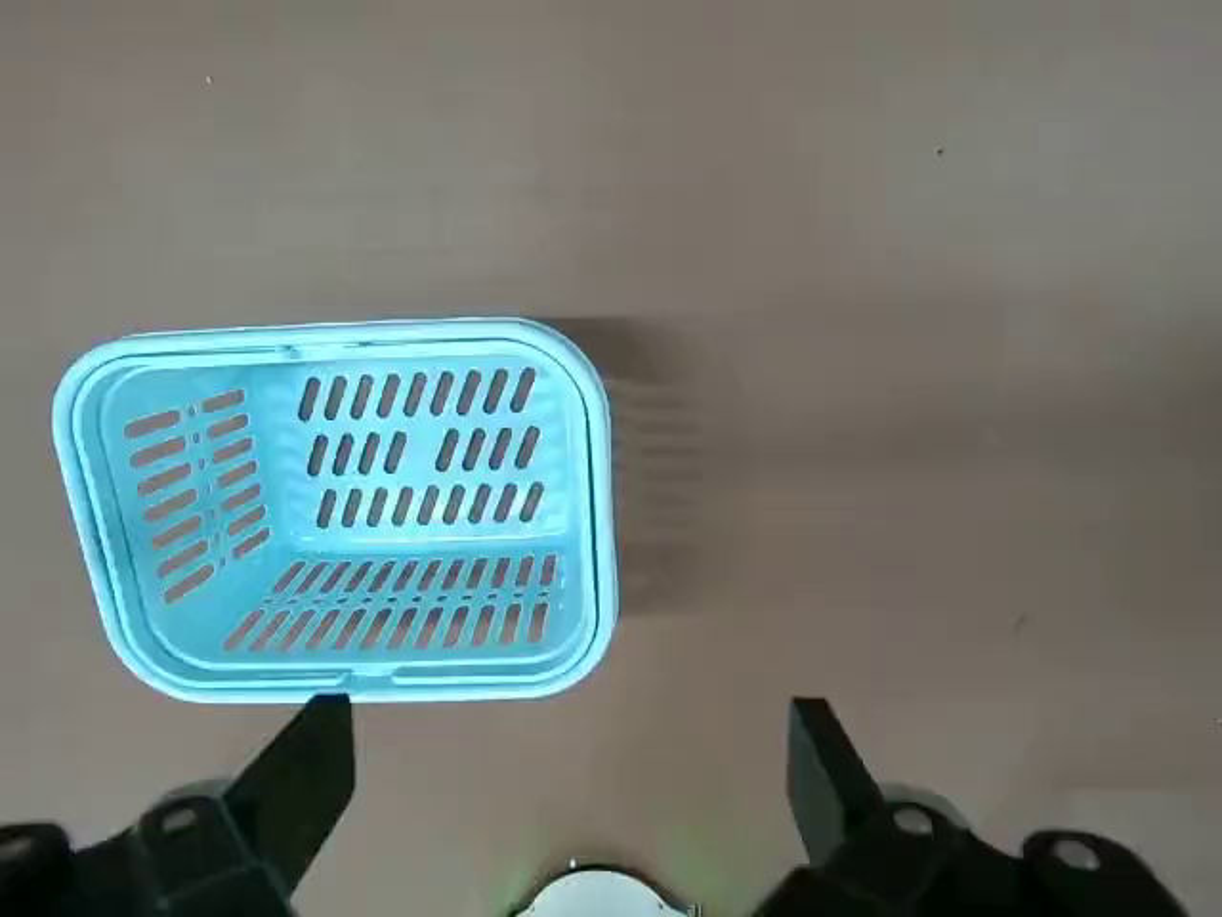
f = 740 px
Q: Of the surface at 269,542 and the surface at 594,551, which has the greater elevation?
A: The surface at 594,551.
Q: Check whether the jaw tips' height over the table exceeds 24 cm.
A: Yep.
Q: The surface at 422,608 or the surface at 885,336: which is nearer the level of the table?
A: The surface at 885,336.
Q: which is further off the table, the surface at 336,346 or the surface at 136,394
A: The surface at 336,346.
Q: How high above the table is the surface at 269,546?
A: 2.9 cm.
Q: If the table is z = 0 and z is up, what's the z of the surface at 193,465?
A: 9.5 cm.
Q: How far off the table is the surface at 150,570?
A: 15.4 cm.
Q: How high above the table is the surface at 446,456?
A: 0.0 cm.
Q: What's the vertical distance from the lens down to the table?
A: 58.7 cm.
